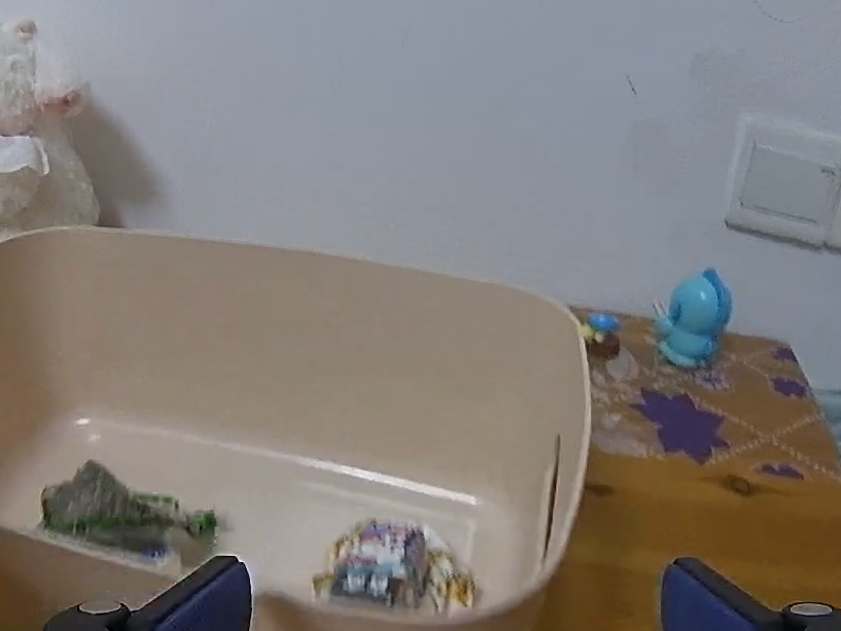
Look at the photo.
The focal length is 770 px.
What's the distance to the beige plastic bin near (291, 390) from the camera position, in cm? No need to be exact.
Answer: 38 centimeters
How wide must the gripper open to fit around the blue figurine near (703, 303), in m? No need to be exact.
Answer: 0.04 meters
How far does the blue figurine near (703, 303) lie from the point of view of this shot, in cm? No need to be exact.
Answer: 51 centimeters
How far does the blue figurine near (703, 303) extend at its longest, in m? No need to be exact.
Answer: 0.07 meters
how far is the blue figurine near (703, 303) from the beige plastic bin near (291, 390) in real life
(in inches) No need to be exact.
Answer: 11 inches
